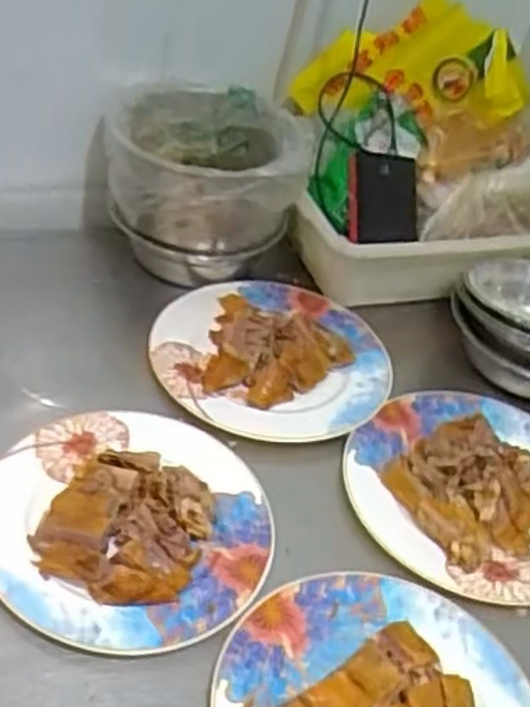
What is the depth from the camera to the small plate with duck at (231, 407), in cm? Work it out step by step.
Edge pixels: (152, 324), (386, 401)
Actual size across the view ≈ 27.0 cm
Size in pixels = √((386 - 152)² + (401 - 324)²) = 246 px
Focal length ≈ 840 px
Distance = focal length · actual size / size in pixels = 840 · 27.0 / 246 = 92.2 cm
